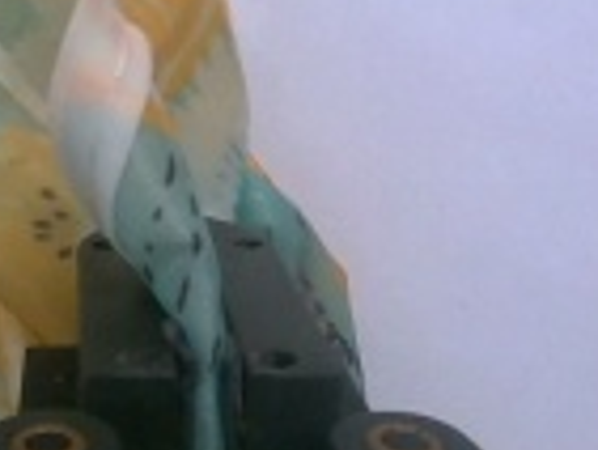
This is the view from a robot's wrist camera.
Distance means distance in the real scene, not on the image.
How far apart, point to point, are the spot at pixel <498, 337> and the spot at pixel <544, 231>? Approximately 2.3 cm.
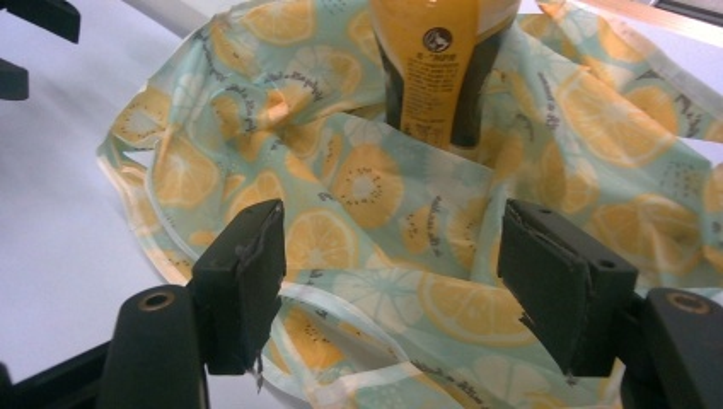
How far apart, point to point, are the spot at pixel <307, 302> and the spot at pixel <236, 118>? Approximately 14.1 cm.
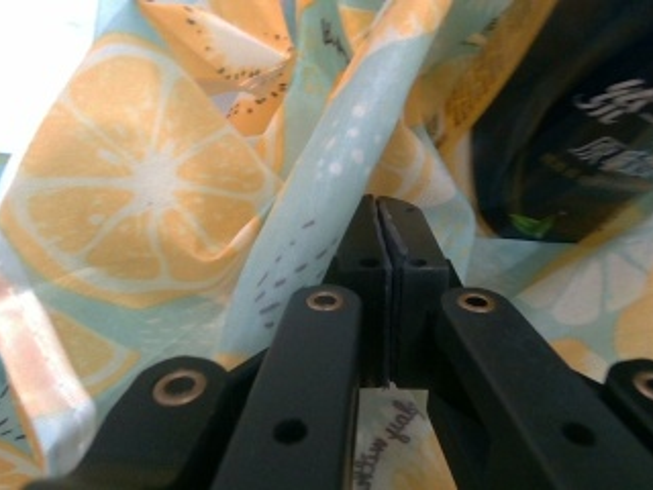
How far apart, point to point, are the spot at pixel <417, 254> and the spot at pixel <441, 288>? Approximately 0.8 cm.
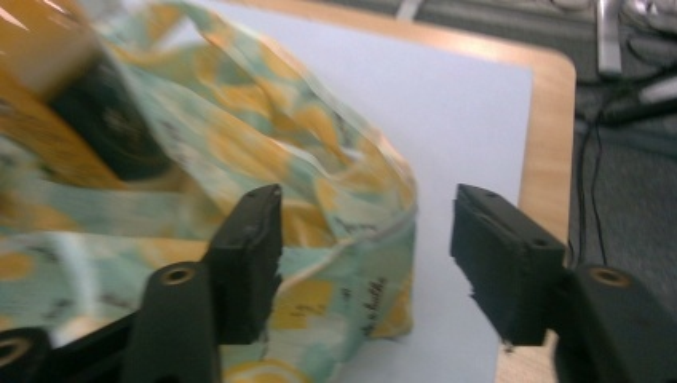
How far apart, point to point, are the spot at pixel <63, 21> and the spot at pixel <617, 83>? Approximately 155.6 cm.
